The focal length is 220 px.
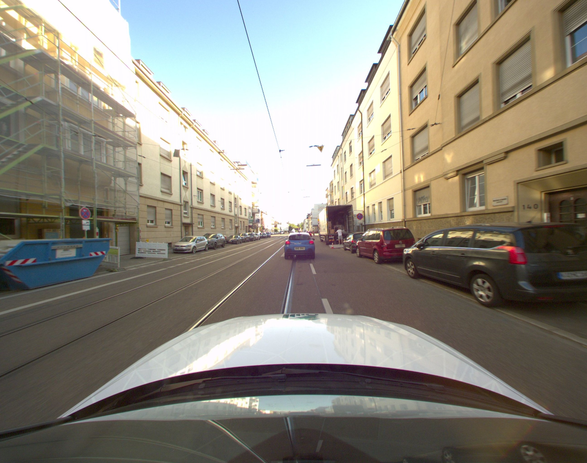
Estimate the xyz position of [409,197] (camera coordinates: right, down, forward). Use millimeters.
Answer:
(7492, -2144, 14690)

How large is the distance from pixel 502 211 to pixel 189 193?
2675 centimetres

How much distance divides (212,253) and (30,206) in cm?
964

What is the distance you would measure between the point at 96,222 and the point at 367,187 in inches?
868

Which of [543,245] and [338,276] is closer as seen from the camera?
[543,245]

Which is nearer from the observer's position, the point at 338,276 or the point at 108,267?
the point at 338,276

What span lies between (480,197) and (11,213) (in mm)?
20387

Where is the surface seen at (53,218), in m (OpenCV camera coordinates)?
(-11.08, -0.55, 9.97)

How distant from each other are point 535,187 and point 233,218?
40131mm

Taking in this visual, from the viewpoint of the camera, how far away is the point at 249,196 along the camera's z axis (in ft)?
183

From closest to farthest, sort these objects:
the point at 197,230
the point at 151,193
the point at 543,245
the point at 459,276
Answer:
the point at 543,245 < the point at 459,276 < the point at 151,193 < the point at 197,230

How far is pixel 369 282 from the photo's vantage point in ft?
21.0

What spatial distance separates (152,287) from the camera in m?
6.42

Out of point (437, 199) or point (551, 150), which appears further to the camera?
point (437, 199)

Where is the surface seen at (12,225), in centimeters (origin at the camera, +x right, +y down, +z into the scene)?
(-1519, -23, 1171)

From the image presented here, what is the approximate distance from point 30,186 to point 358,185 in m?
26.4

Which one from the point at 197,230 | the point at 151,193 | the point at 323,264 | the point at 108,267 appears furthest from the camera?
the point at 197,230

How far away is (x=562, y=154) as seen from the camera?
6.12 meters

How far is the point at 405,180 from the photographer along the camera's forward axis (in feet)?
49.9

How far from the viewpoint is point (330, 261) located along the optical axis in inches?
427

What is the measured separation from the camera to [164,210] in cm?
2057

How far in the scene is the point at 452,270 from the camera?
514cm

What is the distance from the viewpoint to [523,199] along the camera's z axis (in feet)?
24.1
